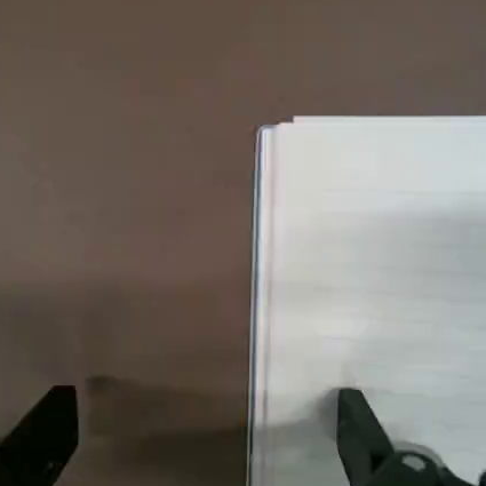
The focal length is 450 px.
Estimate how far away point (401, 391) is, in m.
0.14
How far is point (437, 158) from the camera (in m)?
0.14
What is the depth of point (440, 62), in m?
0.14
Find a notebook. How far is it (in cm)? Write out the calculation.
Location: (425, 246)
Endpoints: (421, 118), (421, 444)
Size in pixels = 444 - 118 = 326 px
Actual size ≈ 10.4 cm
Depth = focal length · actual size / size in pixels = 450 · 10.4 / 326 = 14.4 cm
